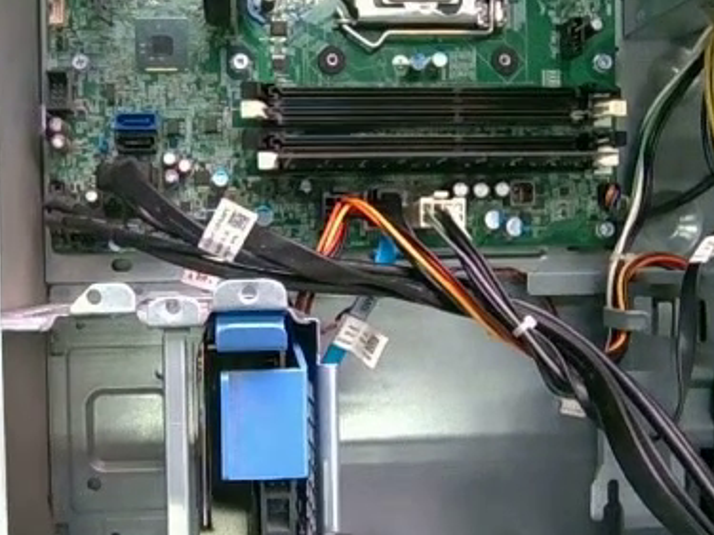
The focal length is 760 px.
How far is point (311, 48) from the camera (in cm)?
31.7
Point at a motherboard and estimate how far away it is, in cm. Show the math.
Location: (303, 16)
Endpoints: (46, 38), (615, 38)
Apparent size = 615 - 46 = 569 px
True size ≈ 24.3 cm
Distance = focal length · true size / apparent size = 760 · 24.3 / 569 = 32.5 cm
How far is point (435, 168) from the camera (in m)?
0.31
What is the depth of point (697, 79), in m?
0.33
